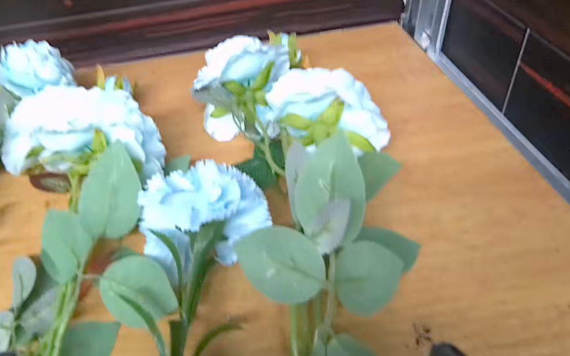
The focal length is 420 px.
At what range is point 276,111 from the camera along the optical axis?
0.860 feet

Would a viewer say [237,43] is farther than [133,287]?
Yes

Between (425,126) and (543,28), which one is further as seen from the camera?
(543,28)

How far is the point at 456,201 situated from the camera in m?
0.28

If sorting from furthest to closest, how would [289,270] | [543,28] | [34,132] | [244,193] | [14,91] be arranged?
[543,28]
[14,91]
[34,132]
[244,193]
[289,270]

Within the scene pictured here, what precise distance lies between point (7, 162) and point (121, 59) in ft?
0.66

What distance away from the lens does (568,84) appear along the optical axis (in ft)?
1.13

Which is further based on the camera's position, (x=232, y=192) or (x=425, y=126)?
(x=425, y=126)

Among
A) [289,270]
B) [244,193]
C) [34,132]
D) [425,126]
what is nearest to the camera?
[289,270]

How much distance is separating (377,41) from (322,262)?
0.28 m

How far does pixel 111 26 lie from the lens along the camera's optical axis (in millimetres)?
403

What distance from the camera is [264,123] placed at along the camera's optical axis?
0.27m

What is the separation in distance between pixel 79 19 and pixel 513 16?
15.66 inches

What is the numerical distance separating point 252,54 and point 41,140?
14.2 centimetres

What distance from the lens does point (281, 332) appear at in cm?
22.0

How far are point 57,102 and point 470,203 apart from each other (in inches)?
10.13

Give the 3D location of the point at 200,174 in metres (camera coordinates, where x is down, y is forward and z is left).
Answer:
(-0.002, 0.215, 0.044)

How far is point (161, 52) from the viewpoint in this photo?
43.2 cm

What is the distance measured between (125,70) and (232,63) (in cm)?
17.1

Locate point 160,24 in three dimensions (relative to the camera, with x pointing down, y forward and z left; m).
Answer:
(-0.150, 0.414, 0.131)

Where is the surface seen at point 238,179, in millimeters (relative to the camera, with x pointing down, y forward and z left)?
(0, 222, 26)

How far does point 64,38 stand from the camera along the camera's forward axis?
39.8 cm

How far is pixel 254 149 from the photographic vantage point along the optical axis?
299 millimetres
